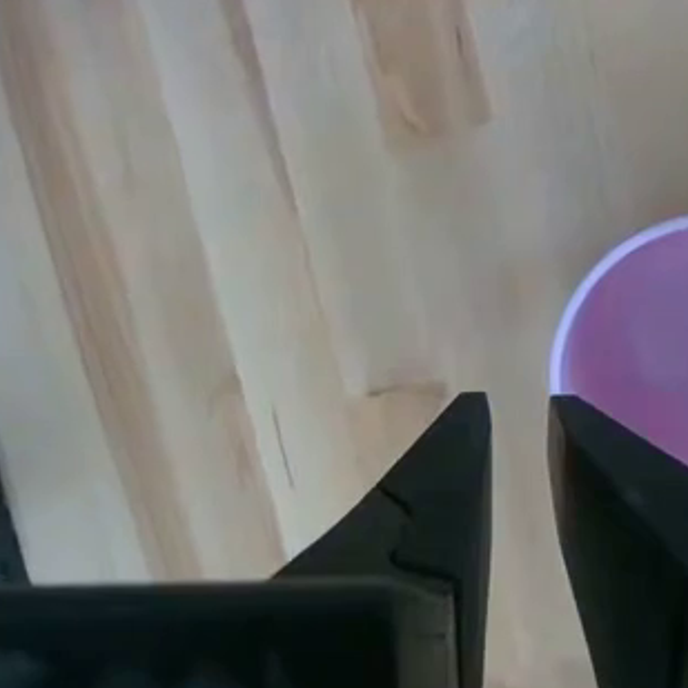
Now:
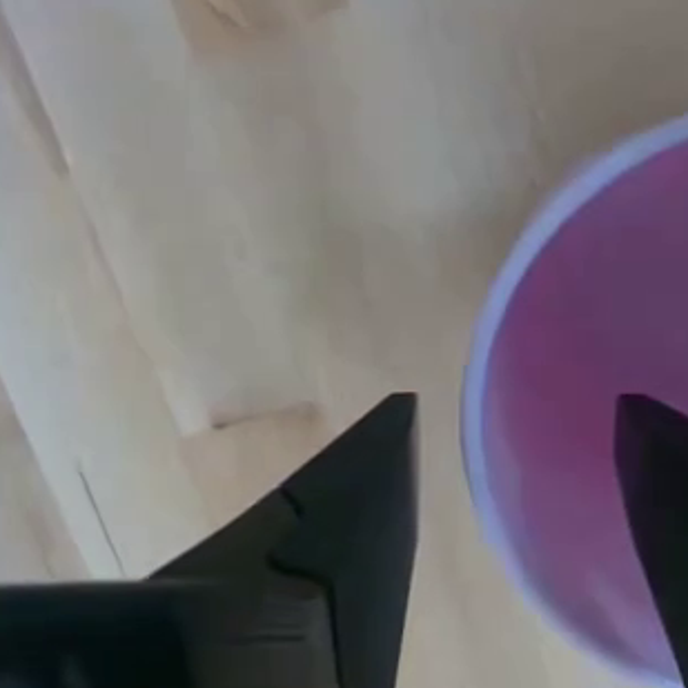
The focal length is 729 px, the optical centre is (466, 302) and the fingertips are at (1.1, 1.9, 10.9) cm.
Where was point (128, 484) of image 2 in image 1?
[305, 428]
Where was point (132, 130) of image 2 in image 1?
[343, 190]
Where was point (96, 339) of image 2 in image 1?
[299, 327]
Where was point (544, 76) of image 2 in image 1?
[615, 173]
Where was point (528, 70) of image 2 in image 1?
[605, 168]
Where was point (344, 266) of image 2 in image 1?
[471, 285]
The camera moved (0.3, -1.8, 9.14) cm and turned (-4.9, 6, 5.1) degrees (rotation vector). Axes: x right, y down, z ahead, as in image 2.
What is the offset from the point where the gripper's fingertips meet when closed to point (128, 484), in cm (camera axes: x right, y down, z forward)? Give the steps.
Same point in image 1: (305, 428)
Lens distortion: small
Without the rotation = (305, 428) rotated by (4.9, -6, -5.1) degrees = (235, 385)
Disparity in x = 235 − 128 = 107 px
Pixels from centre = 235 − 466 = -231 px
Depth = (focal length × move right − pixels from centre × move ahead) ÷ disparity = (729 × 0.3 − (-231) × 9.14) ÷ 107 = (218.7 − (-2111.34)) ÷ 107 = 2330.04 ÷ 107 = 21.8 cm
Right of the camera = (x − centre x) × depth ÷ focal length = (128 − 466) × 21.8 ÷ 729 = -10.1 cm
Down from the camera = (y − centre y) × depth ÷ focal length = (484 − 302) × 21.8 ÷ 729 = 5.4 cm
Offset = (right, down, depth) − fingertips = (-10.1, 5.4, 21.8) − (1.1, 1.9, 10.9) = (-11.2, 3.5, 10.9) cm
If I closed now, would that point be between the fingertips? no
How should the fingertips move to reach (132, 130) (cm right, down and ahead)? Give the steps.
Same point in image 1: (343, 190)
Lens distortion: small
Without the rotation = (343, 190) rotated by (4.9, -6, -5.1) degrees = (247, 137)
Disparity in x = 247 − 132 = 115 px
Pixels from centre = 247 − 466 = -219 px
Depth = (focal length × move right − pixels from centre × move ahead) ÷ disparity = (729 × 0.3 − (-219) × 9.14) ÷ 115 = (218.7 − (-2001.66)) ÷ 115 = 2220.36 ÷ 115 = 19.3 cm
Right of the camera = (x − centre x) × depth ÷ focal length = (132 − 466) × 19.3 ÷ 729 = -8.8 cm
Down from the camera = (y − centre y) × depth ÷ focal length = (130 − 302) × 19.3 ÷ 729 = -4.6 cm
Offset = (right, down, depth) − fingertips = (-8.8, -4.6, 19.3) − (1.1, 1.9, 10.9) = (-9.9, -6.5, 8.4) cm
If I closed now, would that point be between the fingertips? no
